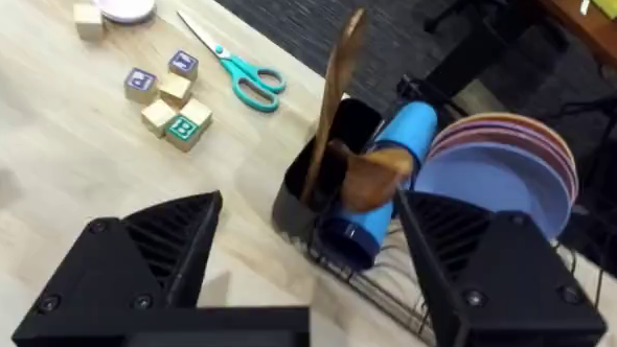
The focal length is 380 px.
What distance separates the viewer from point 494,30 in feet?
4.599

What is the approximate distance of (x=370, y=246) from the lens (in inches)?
16.67

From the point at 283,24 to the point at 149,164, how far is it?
1537mm

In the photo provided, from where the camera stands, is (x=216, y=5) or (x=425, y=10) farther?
(x=425, y=10)

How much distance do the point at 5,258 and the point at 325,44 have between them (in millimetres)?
1690

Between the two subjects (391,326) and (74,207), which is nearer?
(74,207)

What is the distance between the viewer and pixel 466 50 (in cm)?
151.0

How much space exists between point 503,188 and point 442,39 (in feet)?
6.315

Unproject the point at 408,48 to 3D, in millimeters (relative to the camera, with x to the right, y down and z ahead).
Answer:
(534, -671, 2042)

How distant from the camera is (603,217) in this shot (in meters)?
1.872

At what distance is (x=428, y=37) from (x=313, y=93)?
5.877 feet

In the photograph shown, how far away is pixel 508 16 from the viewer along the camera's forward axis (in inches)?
52.47

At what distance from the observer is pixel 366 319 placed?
48.0 cm

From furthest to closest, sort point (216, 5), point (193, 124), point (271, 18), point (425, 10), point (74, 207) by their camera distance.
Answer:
point (425, 10), point (271, 18), point (216, 5), point (193, 124), point (74, 207)

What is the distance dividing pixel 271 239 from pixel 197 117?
18.0 centimetres

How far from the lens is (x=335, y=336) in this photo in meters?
0.460

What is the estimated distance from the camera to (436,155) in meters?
0.475

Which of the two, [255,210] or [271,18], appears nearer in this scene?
[255,210]

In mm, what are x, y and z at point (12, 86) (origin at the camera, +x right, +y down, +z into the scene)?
(-354, -104, 450)

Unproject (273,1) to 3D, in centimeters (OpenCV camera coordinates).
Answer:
(-17.4, -85.3, 187.1)

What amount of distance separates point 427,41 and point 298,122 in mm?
1815

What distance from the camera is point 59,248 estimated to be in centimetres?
40.3

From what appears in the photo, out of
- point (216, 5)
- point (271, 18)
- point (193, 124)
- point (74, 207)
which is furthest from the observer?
point (271, 18)
